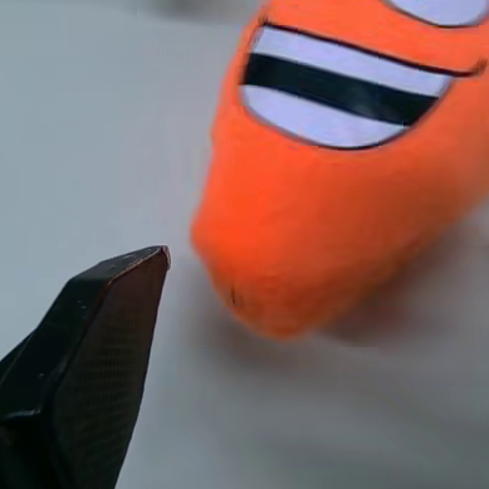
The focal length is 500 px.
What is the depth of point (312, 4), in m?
0.11
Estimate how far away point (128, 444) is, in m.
0.08
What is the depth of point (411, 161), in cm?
9.1
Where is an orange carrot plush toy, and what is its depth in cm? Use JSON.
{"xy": [400, 71], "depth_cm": 9.5}
